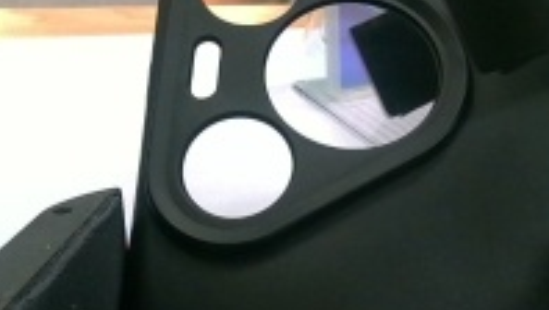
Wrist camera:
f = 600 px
Taking depth into account, what's the distance between the spot at (458, 101) and the spot at (106, 95) (mm)? No need to be exact.
As the crow flies, the spot at (458, 101) to the spot at (106, 95) is 277 mm.

Need the farther of the spot at (458, 101) and the spot at (120, 101) from the camera.
Of the spot at (458, 101) and the spot at (120, 101), the one farther from the camera is the spot at (120, 101).

Q: distance between the spot at (481, 84) and the spot at (317, 67) (mm)? No need to be exact.
The distance from the spot at (481, 84) to the spot at (317, 67) is 319 mm.

Of the spot at (106, 95) and the spot at (536, 23), which is a longer way from the camera?
Between the spot at (106, 95) and the spot at (536, 23), the one lying at greater depth is the spot at (106, 95).

need distance the spot at (120, 101) to the spot at (203, 87)
Use mm. No need to be exact.
The distance of the spot at (120, 101) from the spot at (203, 87) is about 59 mm.

Which sits in front relative to the camera, the spot at (203, 87) or the spot at (481, 84)?
Between the spot at (203, 87) and the spot at (481, 84), the one more in the foreground is the spot at (481, 84).

Checking: how far is the spot at (317, 67) from my camera right now (mm)? No need to be exact.
The camera is separated from the spot at (317, 67) by 413 mm.

